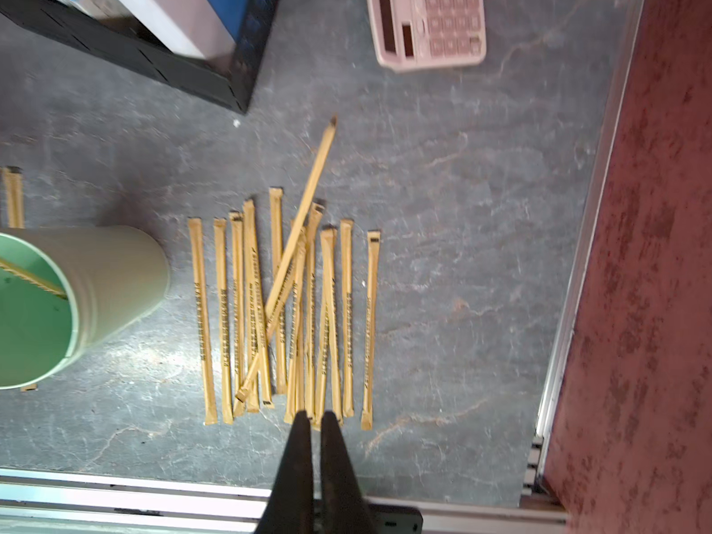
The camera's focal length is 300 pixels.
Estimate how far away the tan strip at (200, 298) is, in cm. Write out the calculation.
True size ≈ 24.2 cm
Endpoints: (194, 218), (211, 424)
Size in pixels = √((211 - 194)² + (424 - 218)²) = 207 px
Distance = focal length × true size / size in pixels = 300 × 24.2 / 207 = 35.1 cm
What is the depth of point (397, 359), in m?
0.40
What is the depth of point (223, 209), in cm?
35.9
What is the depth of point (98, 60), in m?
0.33
